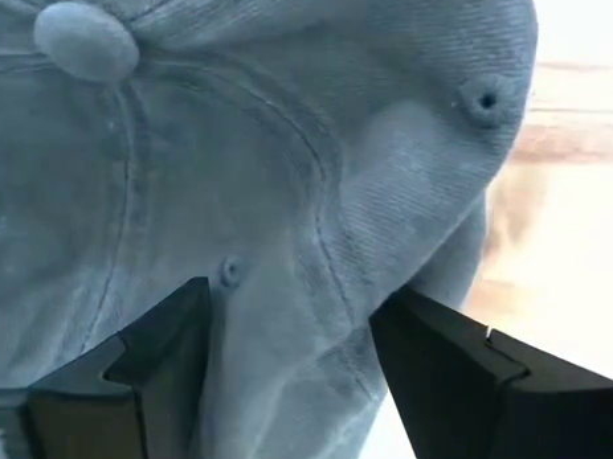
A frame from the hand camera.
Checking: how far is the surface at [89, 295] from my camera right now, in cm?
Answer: 11
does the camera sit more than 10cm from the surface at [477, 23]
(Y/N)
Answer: N.
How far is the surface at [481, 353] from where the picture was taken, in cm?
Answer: 7
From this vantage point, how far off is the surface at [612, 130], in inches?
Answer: 5
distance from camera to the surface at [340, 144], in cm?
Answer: 10
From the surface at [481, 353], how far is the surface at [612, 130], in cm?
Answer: 9
